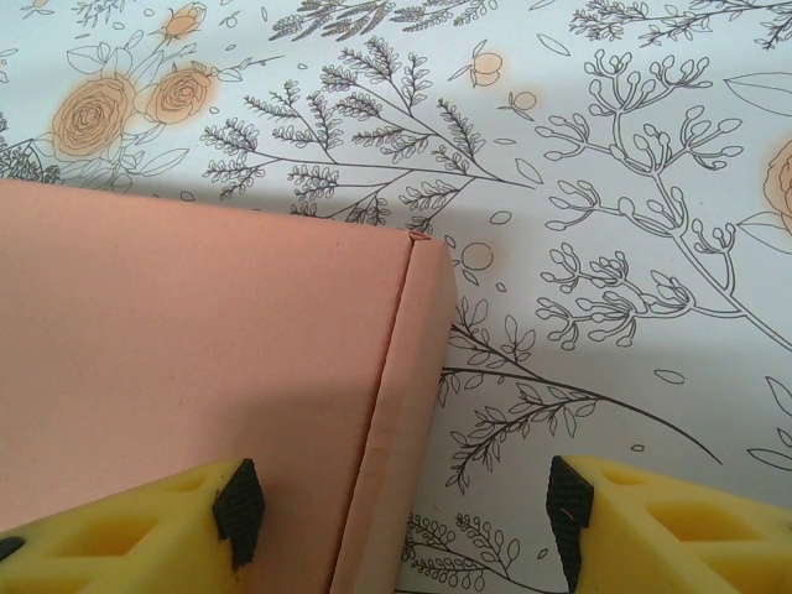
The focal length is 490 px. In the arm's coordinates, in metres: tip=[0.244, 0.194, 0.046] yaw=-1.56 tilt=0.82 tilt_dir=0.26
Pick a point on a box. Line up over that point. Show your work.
Box: at (177, 337)
Where the gripper would land: (421, 479)
Error right in the image: about -0.052 m
Error up in the image: about 0.031 m
Image right, in the arm's axes = (cos(yaw), sin(yaw)) = (cos(-1.56), sin(-1.56)) = (0.011, -1.000)
Image up, in the arm's axes = (-sin(yaw), cos(yaw)) = (1.000, 0.011)
Move = error right * image right + error up * image up = -0.052 * (0.011, -1.000) + 0.031 * (1.000, 0.011) = (0.030, 0.052) m
Goal = tip + move = (0.244, 0.194) + (0.030, 0.052) = (0.274, 0.246) m
Distance to move = sqrt(0.030^2 + 0.052^2) = 0.060 m
Lined up to begin with (within 0.02 m)? 0.060 >= 0.02, so no
